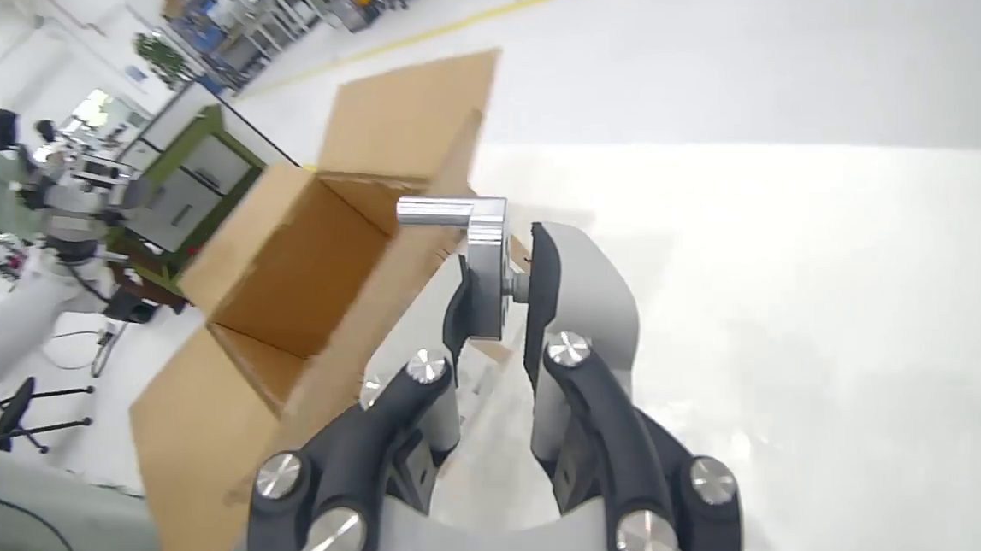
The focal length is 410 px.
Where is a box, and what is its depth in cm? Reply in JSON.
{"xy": [310, 271], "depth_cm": 54.7}
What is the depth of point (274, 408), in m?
0.317
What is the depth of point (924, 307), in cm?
26.0
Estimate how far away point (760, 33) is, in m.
1.320
